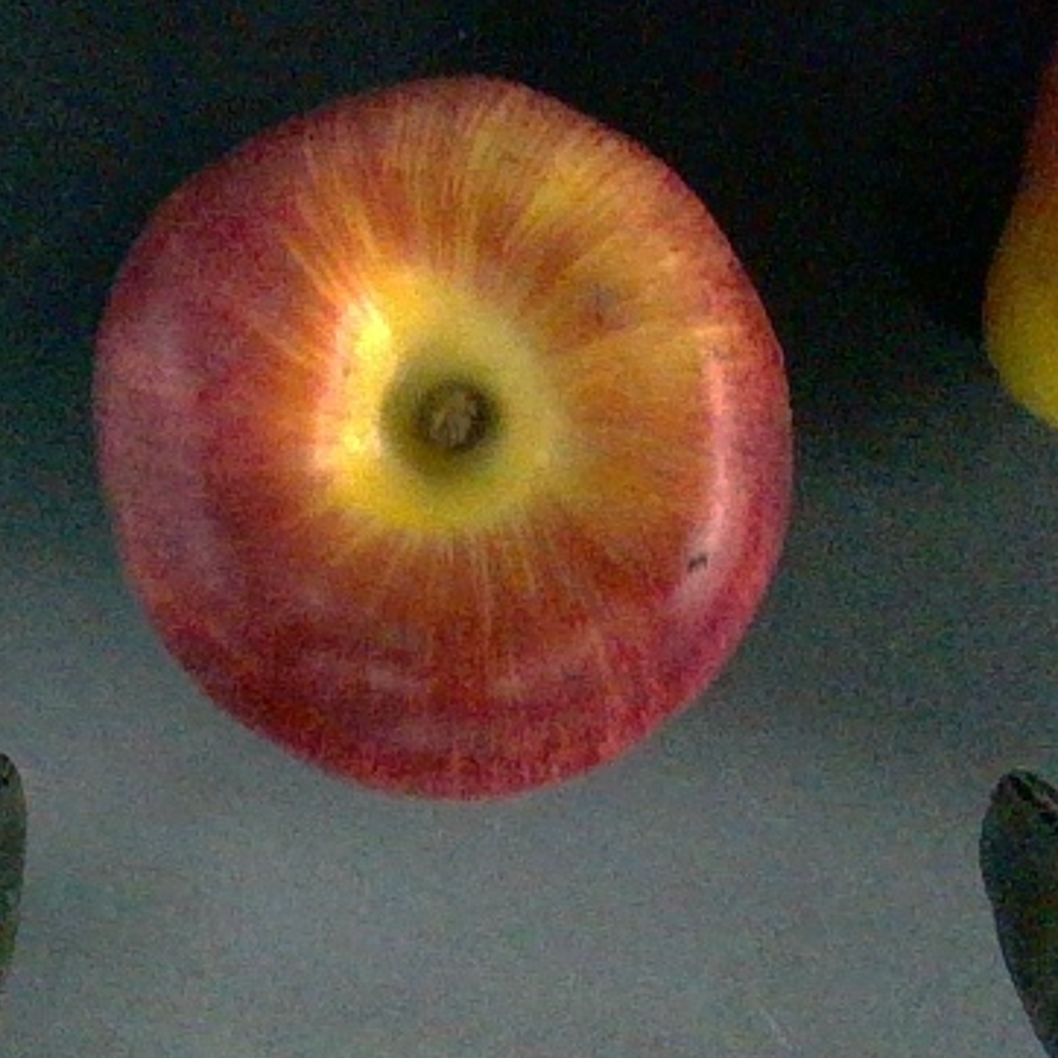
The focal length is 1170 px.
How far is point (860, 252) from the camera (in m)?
0.17
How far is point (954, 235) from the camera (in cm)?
16.9
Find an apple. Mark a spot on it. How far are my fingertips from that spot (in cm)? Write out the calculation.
Where the fingertips would meet: at (497, 807), depth ≈ 10.0 cm
Apple: at (442, 398), depth ≈ 11.2 cm
Forward = object depth − fingertip depth = 11.2 − 10.0 = 1.2 cm
Right of the fingertips ≈ -0.4 cm
Down from the fingertips ≈ -3.7 cm
Straight-line distance = √(forward² + right² + down²) = √(1.2² + (-0.4)² + (-3.7)²) = 3.9 cm
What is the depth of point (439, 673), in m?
0.11
